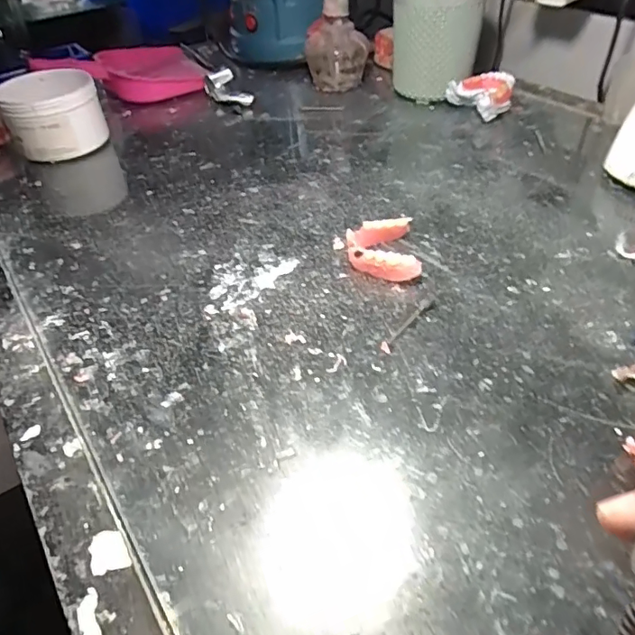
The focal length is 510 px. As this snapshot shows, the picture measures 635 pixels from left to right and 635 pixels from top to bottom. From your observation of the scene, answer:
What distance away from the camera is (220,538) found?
22.9 centimetres

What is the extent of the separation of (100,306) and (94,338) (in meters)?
0.032

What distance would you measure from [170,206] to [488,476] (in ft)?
1.093

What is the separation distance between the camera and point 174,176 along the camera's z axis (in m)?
0.477

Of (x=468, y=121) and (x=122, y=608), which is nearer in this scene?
(x=122, y=608)

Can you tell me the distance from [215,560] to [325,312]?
16.4 centimetres

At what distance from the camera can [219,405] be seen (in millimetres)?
282

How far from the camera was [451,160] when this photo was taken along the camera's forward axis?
1.555ft

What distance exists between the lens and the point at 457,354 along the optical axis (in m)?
0.302

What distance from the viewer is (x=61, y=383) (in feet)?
0.989

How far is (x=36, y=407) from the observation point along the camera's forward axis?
290 mm

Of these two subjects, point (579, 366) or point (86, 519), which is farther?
point (579, 366)

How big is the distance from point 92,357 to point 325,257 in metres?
0.172

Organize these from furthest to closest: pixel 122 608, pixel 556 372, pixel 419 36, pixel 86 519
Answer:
pixel 419 36
pixel 556 372
pixel 86 519
pixel 122 608

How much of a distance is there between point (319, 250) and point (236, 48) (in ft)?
1.593

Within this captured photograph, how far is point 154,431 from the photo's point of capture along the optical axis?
272 mm

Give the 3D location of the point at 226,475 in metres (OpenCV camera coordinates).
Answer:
(-0.045, 0.079, 0.253)

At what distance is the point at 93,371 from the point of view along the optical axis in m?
0.306

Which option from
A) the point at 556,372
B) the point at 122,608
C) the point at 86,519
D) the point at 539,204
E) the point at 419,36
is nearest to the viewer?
the point at 122,608

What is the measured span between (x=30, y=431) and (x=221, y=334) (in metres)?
0.118

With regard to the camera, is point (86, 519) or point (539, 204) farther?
point (539, 204)

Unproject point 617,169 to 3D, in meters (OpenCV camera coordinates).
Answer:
(0.247, -0.122, 0.416)

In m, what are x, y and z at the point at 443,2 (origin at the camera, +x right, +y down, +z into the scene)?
(0.126, -0.314, 0.505)
